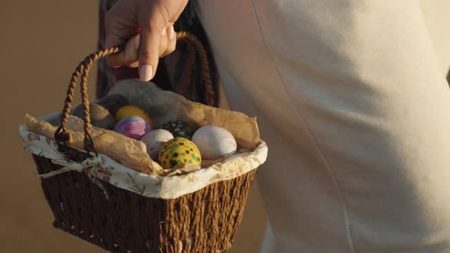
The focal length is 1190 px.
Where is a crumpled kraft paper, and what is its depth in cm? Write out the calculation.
Pixel: (159, 115)
Endpoints: (31, 131), (256, 123)
Apparent span = √((256 - 31)² + (131 - 123)²) = 225 px
True span ≈ 28.6 cm
Distance = focal length · true span / apparent span = 1190 · 28.6 / 225 = 151.3 cm
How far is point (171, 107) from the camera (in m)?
1.59
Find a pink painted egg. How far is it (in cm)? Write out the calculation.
Pixel: (132, 127)
Endpoints: (114, 126), (150, 128)
Apparent span = √((150 - 114)² + (128 - 126)²) = 36 px
True span ≈ 4.6 cm
Distance = focal length · true span / apparent span = 1190 · 4.6 / 36 = 152.1 cm
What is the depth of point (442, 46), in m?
1.68
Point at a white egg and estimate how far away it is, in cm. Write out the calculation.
Pixel: (214, 142)
Endpoints: (192, 136), (235, 148)
Apparent span = √((235 - 192)² + (148 - 136)²) = 45 px
True span ≈ 5.6 cm
Distance = focal length · true span / apparent span = 1190 · 5.6 / 45 = 148.1 cm
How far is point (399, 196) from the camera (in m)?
1.50
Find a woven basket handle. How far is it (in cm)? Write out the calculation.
Pixel: (85, 97)
Endpoints: (62, 112), (204, 50)
Apparent span = √((204 - 62)² + (112 - 50)²) = 155 px
True span ≈ 18.6 cm
Distance = focal length · true span / apparent span = 1190 · 18.6 / 155 = 142.8 cm
